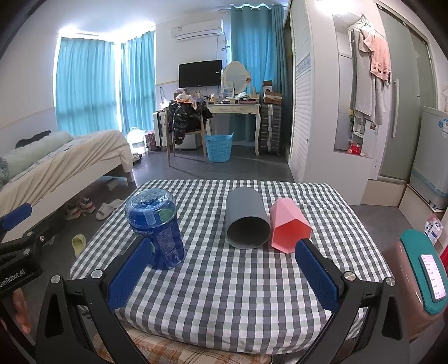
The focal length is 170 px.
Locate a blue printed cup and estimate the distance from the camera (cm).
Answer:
(155, 232), 19.5 cm

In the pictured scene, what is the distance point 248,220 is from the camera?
32.0 centimetres

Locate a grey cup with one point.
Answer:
(246, 221)

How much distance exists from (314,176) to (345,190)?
33.0cm

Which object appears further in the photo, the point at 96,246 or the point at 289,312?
the point at 96,246

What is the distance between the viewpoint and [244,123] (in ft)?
8.252

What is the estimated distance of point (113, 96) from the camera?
2.615 metres

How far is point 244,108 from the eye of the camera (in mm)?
2087

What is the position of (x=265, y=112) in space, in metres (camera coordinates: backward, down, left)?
(-2.066, -0.994, -0.535)

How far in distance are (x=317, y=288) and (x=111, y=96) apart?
12.902 ft

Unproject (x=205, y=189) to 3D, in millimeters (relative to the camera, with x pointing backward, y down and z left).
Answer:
(-445, 4, 49)

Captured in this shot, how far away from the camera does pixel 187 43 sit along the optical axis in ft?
6.866

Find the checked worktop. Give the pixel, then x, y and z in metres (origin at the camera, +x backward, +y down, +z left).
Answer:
(224, 280), at (-0.219, 0.129, 0.000)

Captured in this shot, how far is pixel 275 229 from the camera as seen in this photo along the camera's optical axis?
0.796 feet

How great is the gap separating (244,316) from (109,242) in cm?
26.9

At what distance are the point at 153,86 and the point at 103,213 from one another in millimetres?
2684

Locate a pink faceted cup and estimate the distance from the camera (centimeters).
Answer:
(290, 228), 23.8 centimeters

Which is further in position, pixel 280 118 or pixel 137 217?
pixel 280 118

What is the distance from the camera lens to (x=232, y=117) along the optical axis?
8.260ft

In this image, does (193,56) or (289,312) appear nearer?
(289,312)

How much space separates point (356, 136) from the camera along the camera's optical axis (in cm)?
223.0
